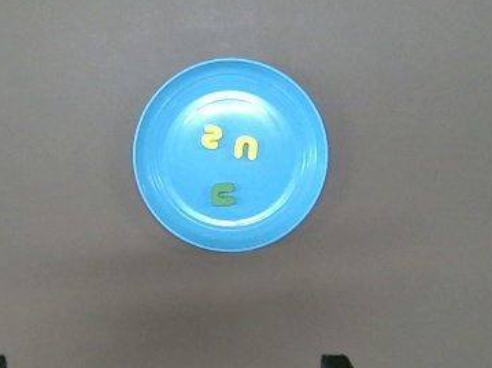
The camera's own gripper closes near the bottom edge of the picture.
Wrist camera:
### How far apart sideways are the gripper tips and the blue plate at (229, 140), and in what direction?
0.041m right

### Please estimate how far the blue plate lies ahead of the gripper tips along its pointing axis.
0.397m

